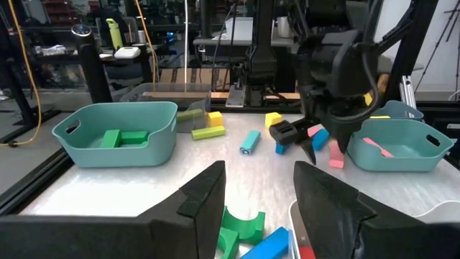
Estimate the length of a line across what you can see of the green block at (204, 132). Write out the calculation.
Physical size ≈ 7.5 cm
Opposite edges: (192, 135), (225, 129)
Size in pixels = √((225 − 192)² + (135 − 129)²) = 34 px
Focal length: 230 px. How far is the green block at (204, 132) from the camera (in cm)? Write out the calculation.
Depth = focal length × physical size ÷ size in pixels = 230 × 7.5 ÷ 34 = 50.7 cm
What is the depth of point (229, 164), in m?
0.437
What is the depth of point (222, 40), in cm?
90.3
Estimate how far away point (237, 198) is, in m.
0.360
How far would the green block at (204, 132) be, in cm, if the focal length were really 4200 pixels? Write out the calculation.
Depth = focal length × physical size ÷ size in pixels = 4200 × 7.5 ÷ 34 = 926.5 cm
